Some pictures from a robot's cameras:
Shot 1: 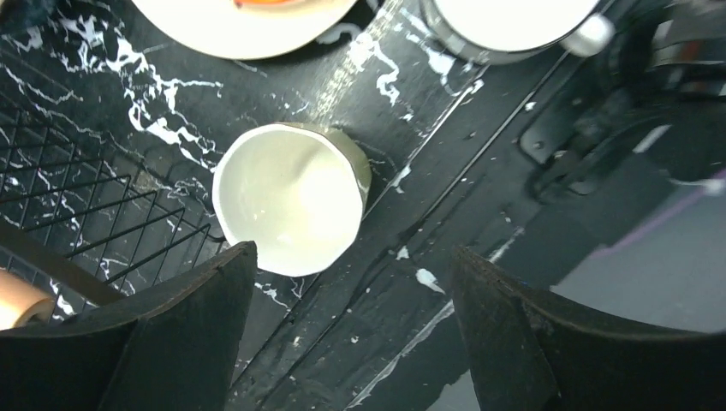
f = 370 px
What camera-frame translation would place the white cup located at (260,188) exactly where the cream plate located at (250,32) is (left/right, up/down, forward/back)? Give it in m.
left by 0.015, up by 0.110 and forward by 0.029
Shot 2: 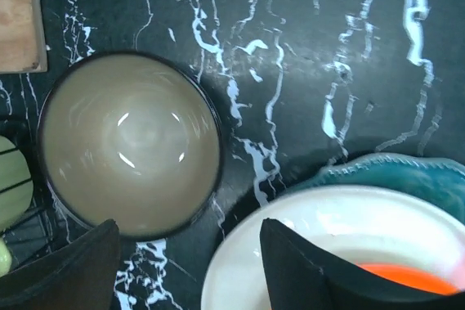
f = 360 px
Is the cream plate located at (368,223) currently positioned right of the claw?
yes
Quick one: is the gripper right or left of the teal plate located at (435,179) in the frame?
left
